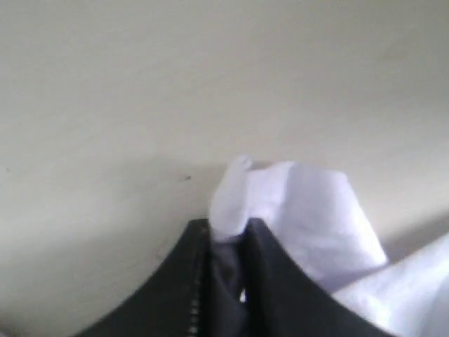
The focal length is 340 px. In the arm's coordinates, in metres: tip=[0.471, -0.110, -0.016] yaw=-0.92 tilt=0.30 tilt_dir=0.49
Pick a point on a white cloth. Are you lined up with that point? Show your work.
White cloth: at (235, 203)
Spot straight below the gripper: (228, 244)
Offset right in the image ≈ 0.003 m
Offset up in the image ≈ 0.013 m
Image right, in the arm's axes = (cos(yaw), sin(yaw)) = (cos(-0.92), sin(-0.92)) = (0.606, -0.796)
Image up, in the arm's axes = (-sin(yaw), cos(yaw)) = (0.796, 0.606)
Move = offset right · image right + offset up · image up = 0.003 · (0.606, -0.796) + 0.013 · (0.796, 0.606) = (0.012, 0.005) m
Goal = tip + move = (0.471, -0.110) + (0.012, 0.005) = (0.483, -0.105) m
Length of the move = √(0.012² + 0.005²) = 0.013 m
Lined up (within 0.02 m)? 0.013 < 0.02, so yes
